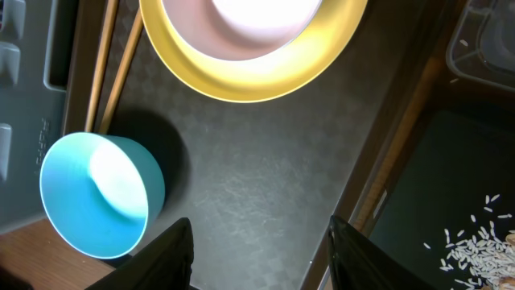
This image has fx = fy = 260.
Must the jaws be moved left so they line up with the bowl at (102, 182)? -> Yes
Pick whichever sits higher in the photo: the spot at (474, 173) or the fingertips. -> The spot at (474, 173)
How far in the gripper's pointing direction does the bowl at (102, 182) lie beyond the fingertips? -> 16.9cm
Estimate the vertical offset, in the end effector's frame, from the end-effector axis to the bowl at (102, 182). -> Down: 8.6cm
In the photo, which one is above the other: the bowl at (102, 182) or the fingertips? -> The bowl at (102, 182)
